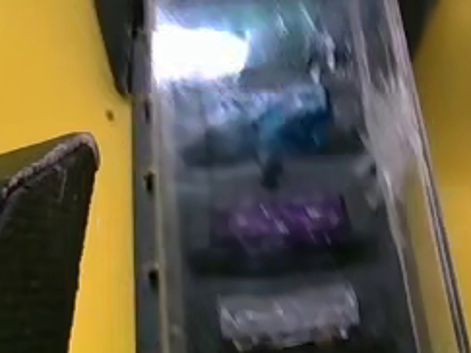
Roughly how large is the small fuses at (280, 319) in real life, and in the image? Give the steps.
Actual size ≈ 2.1 cm
Edges: (222, 326), (356, 310)
Size in the image = √((356 − 222)² + (326 − 310)²) = 135 px
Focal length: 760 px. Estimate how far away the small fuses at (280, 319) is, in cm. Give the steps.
Depth = focal length × actual size / size in the image = 760 × 2.1 / 135 = 11.8 cm
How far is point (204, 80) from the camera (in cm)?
13.4
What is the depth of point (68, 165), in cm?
9.5
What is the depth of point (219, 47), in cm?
13.7
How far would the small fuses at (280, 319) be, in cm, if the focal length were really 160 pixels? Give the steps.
Depth = focal length × actual size / size in the image = 160 × 2.1 / 135 = 2.5 cm
